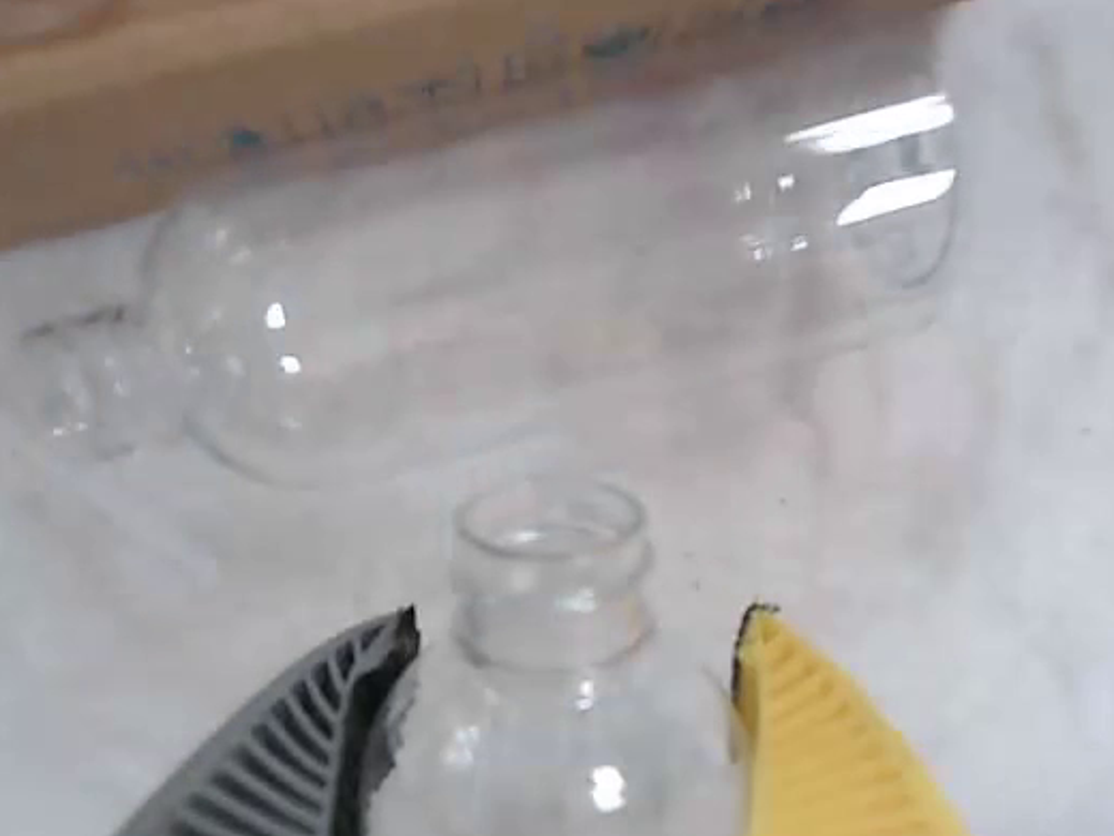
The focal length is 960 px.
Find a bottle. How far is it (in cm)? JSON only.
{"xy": [555, 781], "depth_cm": 10.4}
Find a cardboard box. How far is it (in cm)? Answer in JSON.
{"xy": [65, 136], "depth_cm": 10.9}
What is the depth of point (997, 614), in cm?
16.4
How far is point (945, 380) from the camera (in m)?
0.162
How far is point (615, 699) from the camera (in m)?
0.108
